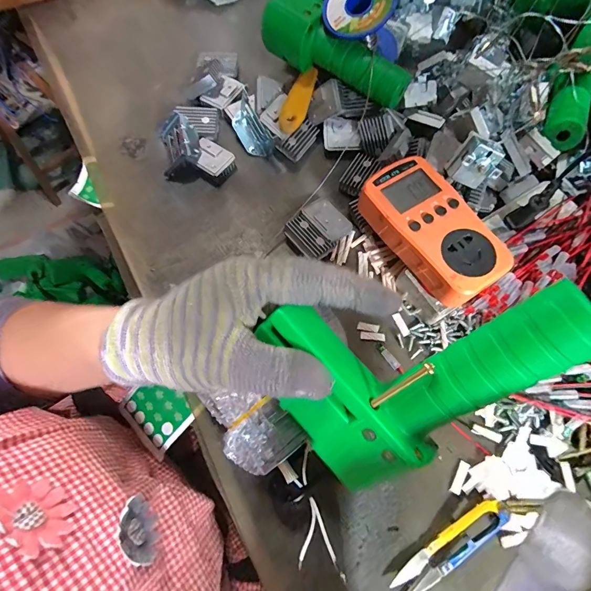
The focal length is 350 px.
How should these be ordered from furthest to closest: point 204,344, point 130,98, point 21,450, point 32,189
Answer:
point 32,189, point 130,98, point 21,450, point 204,344

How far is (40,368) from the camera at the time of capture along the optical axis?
0.733 feet

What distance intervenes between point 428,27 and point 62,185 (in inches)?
49.26

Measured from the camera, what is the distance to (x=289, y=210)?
363 mm

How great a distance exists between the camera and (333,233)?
1.071 feet

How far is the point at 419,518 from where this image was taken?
0.267m

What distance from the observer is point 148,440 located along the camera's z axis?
0.951 feet

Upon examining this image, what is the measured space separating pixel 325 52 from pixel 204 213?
19.5cm

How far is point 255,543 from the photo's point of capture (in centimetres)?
26.2

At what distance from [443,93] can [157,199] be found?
1.044ft

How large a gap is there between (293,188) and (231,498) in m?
0.287

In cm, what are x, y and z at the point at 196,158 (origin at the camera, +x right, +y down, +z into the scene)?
(-10.1, -13.9, 35.4)

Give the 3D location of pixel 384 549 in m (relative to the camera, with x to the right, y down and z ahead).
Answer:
(0.067, 0.190, 0.260)

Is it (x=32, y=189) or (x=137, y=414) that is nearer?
(x=137, y=414)

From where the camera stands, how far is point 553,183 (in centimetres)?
28.0

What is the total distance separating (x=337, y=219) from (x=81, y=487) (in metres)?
0.280

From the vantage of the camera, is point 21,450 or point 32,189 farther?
point 32,189

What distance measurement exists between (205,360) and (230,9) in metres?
0.509

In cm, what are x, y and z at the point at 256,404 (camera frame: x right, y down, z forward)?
(-3.0, 8.3, 26.5)

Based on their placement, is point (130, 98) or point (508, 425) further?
point (130, 98)

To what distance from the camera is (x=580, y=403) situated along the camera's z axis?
276 millimetres

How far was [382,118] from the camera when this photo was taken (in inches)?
13.55

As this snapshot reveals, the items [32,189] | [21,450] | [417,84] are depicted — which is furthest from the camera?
[32,189]
